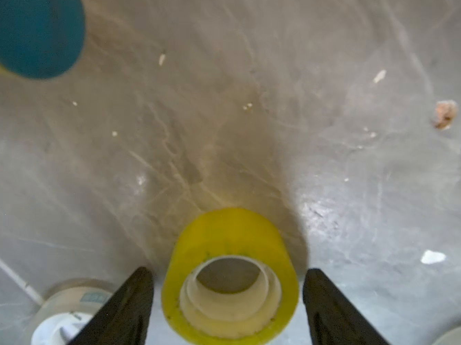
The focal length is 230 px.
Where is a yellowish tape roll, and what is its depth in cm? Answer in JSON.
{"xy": [224, 322], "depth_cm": 9.3}
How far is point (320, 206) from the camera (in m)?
0.10
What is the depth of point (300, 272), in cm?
10.3
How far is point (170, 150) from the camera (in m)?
0.09
